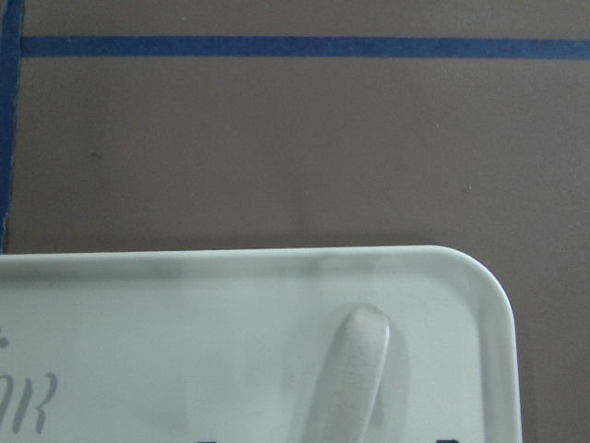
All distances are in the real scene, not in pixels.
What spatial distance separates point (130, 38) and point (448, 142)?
0.494 feet

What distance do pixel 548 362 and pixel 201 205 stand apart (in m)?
0.16

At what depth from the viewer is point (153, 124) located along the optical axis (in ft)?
0.62

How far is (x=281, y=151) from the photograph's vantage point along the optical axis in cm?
18.9

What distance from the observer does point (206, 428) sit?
0.569 feet

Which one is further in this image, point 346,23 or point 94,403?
point 346,23

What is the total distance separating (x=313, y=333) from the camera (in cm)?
17.9

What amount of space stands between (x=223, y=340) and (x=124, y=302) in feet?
0.14

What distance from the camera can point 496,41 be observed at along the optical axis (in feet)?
0.65

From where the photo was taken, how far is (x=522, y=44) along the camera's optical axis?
0.650ft

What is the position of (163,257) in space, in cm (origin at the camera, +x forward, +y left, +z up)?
(17.4, 5.3, -1.3)

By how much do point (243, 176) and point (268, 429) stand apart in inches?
4.16

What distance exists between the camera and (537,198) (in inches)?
7.50

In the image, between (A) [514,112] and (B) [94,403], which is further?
(A) [514,112]

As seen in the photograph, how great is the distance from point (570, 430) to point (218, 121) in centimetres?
20.1

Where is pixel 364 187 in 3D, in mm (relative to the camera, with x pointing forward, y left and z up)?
(189, -30, 16)

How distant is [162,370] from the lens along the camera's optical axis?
17.6 cm

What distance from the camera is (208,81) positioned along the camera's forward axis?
19.2 centimetres

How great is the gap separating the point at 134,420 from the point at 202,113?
132 millimetres

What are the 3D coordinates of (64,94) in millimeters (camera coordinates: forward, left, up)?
(189, 102, 57)

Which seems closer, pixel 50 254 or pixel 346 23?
pixel 50 254
